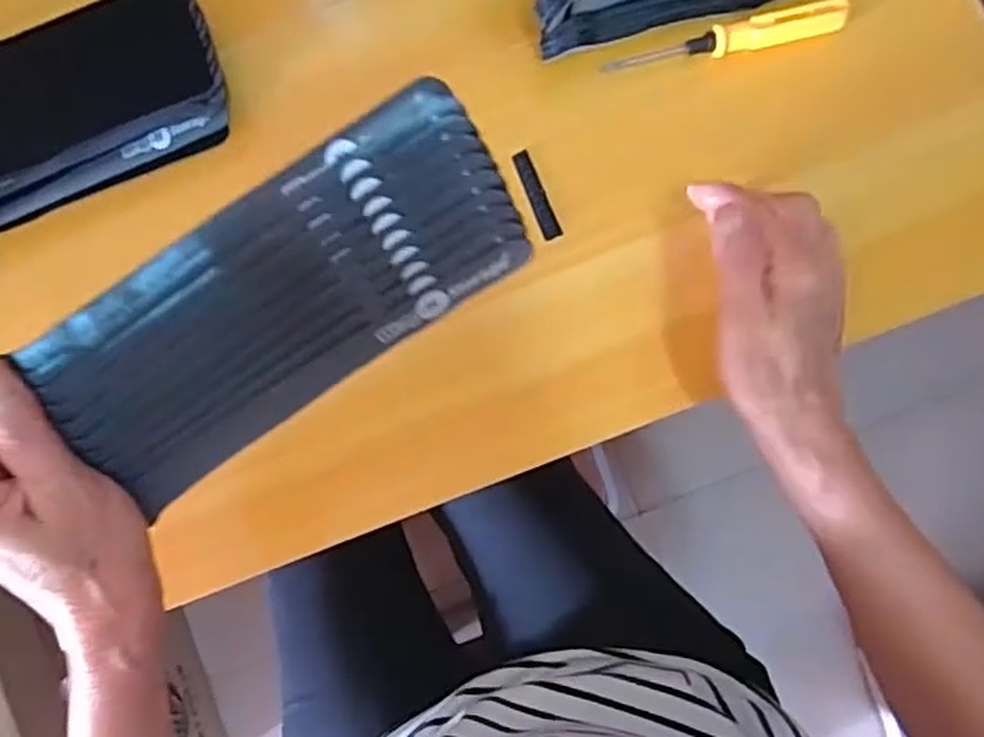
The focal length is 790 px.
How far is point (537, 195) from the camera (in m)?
0.439
